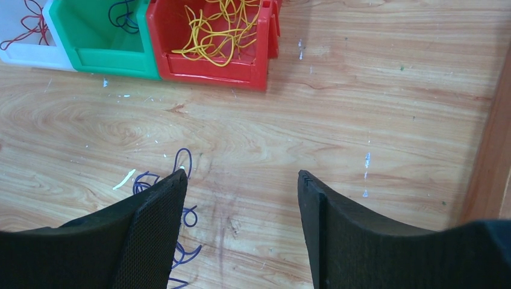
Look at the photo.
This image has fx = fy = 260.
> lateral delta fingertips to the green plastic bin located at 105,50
Around 16.1 centimetres to the left.
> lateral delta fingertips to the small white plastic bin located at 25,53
Around 27.9 centimetres to the left.
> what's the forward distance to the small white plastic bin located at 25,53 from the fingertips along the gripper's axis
The small white plastic bin located at 25,53 is 21.0 centimetres ahead.
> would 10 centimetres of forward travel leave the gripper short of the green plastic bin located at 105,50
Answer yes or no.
yes
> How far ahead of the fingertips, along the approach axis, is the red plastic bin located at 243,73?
13.6 centimetres or so.
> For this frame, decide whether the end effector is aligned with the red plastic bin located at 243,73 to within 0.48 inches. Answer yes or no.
no
